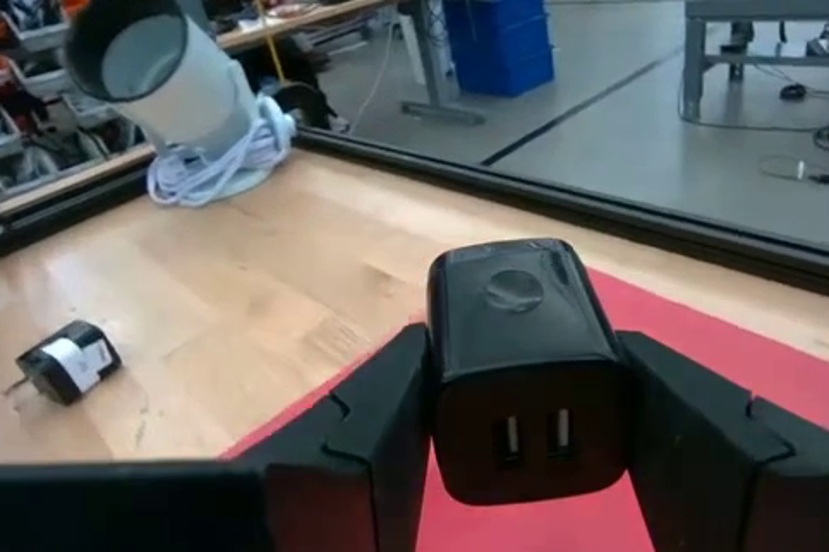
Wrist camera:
Measured end to end, the black plug block at column 529, row 372 is approximately 49 mm.
The depth at the black plug block at column 529, row 372 is 84 mm.
To grasp the black plug block at column 529, row 372, the gripper must open about 29 mm.
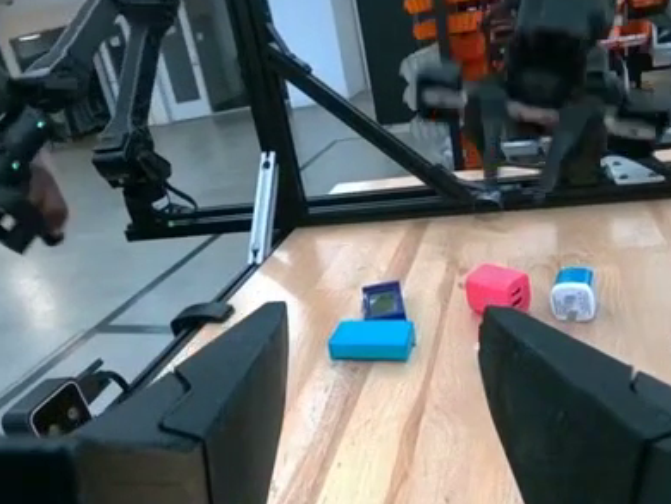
Measured end to end, the blue-and-white plug adapter is approximately 41 mm.
The depth at the block at column 499, row 286 is 430 mm.
